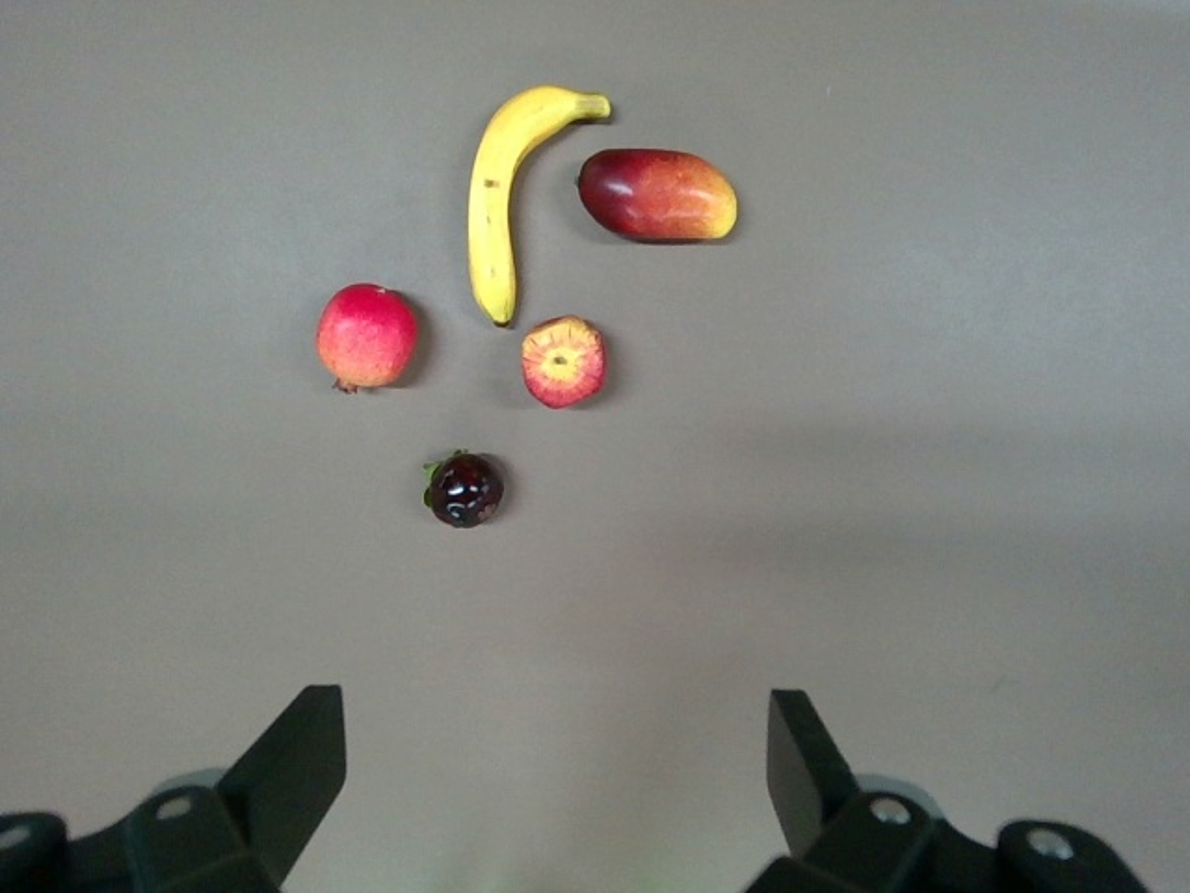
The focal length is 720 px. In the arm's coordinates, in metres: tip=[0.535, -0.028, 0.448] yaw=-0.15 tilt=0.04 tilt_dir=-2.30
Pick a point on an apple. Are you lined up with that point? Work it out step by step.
Apple: pixel (560, 361)
Where the gripper would land: (601, 461)
Gap right in the image ≈ -0.027 m
Gap up in the image ≈ 0.085 m
Image right, in the arm's axes = (cos(yaw), sin(yaw)) = (cos(-0.15), sin(-0.15)) = (0.989, -0.149)
Image up, in the arm's axes = (-sin(yaw), cos(yaw)) = (0.149, 0.989)
Move = gap right × image right + gap up × image up = -0.027 × (0.989, -0.149) + 0.085 × (0.149, 0.989) = (-0.014, 0.088) m
New position = tip + move = (0.535, -0.028) + (-0.014, 0.088) = (0.521, 0.060) m
Length of the move = √((-0.014)² + 0.088²) = 0.089 m
Lined up (within 0.02 m)? 0.089 ≥ 0.02, so no
